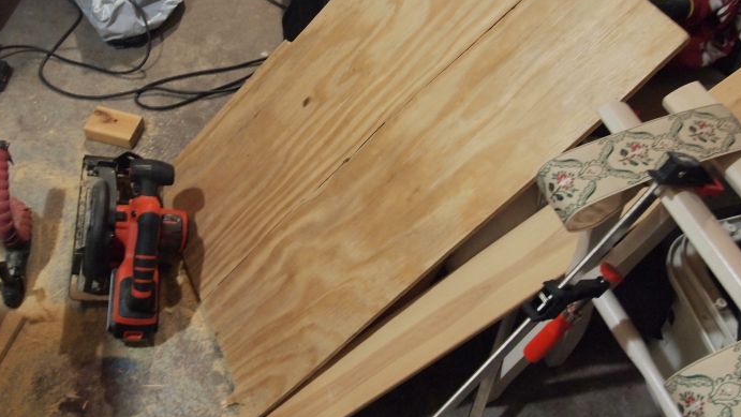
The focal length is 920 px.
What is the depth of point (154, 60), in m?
2.18
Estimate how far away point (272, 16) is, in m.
2.30
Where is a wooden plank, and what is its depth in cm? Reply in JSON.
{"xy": [436, 174], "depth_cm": 150.3}
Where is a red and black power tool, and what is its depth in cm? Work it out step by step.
Pixel: (126, 240)
Opposite edges: (126, 341), (128, 152)
Size in pixels = √((128 − 126)² + (341 − 152)²) = 189 px
Actual size ≈ 35.0 cm
Distance from the camera = focal length × actual size ÷ size in pixels = 920 × 35.0 ÷ 189 = 170.4 cm
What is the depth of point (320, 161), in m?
1.66
